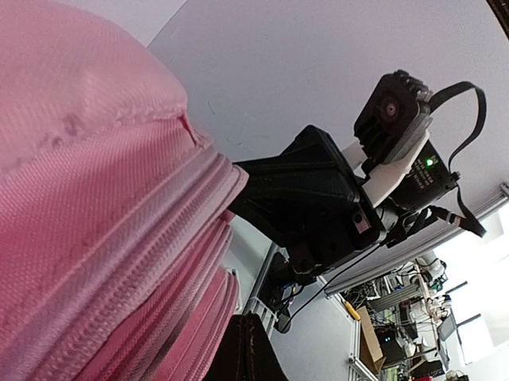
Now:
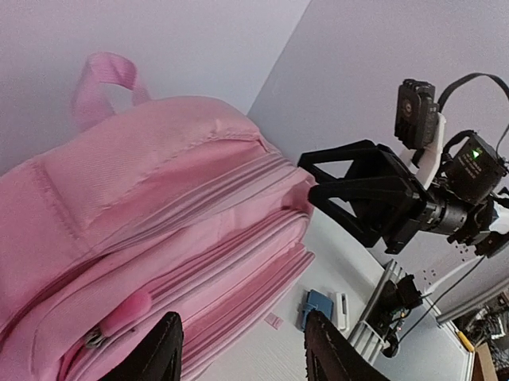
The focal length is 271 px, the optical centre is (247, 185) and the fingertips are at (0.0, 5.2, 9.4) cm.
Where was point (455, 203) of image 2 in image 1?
[390, 209]
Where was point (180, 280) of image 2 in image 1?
out of view
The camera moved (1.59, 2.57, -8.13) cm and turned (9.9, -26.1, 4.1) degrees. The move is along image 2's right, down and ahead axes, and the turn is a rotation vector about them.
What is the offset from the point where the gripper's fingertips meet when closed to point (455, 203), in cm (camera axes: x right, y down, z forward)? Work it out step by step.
In image 1: (390, 209)
Lens distortion: too large to triangulate
Estimated depth ≈ 22.9 cm
Right of the camera ≈ 22.0 cm
Down from the camera ≈ 1.9 cm
From the fingertips = (right, down, depth) - fingertips = (22.0, 1.9, 22.9) - (0.0, 5.2, 9.4) = (22.0, -3.3, 13.5) cm
Would closing now pinch that exact spot? no
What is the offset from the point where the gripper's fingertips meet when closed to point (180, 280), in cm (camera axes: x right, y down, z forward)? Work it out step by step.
In image 1: out of view, so can't triangulate
Estimated depth ≈ 13.8 cm
Right of the camera ≈ -3.7 cm
Down from the camera ≈ 5.2 cm
From the fingertips = (right, down, depth) - fingertips = (-3.7, 5.2, 13.8) - (0.0, 5.2, 9.4) = (-3.7, 0.0, 4.4) cm
Would closing now pinch that exact spot? no
